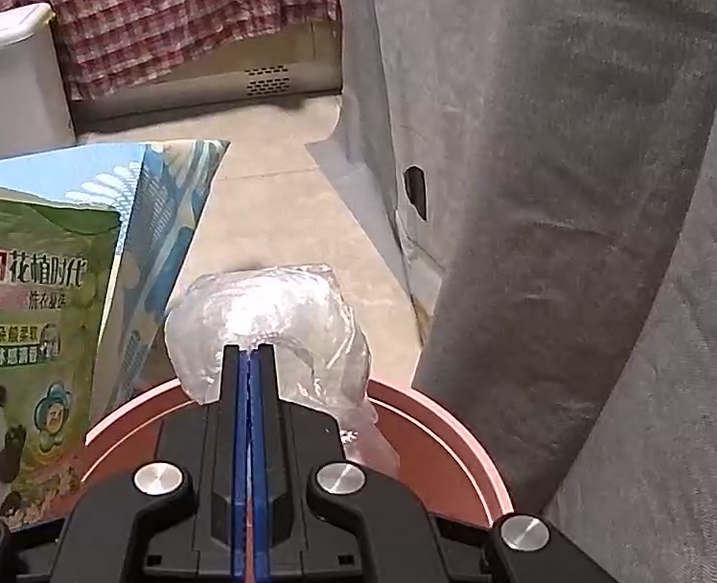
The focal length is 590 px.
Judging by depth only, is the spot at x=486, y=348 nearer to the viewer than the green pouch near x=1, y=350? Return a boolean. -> False
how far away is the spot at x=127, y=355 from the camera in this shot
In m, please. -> 0.396 meters from the camera.
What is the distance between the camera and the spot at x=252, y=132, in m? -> Somewhere near 1.203 meters.
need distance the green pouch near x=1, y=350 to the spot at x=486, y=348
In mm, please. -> 265 millimeters
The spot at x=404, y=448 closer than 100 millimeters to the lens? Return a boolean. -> False
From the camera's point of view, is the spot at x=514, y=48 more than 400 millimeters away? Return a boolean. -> False
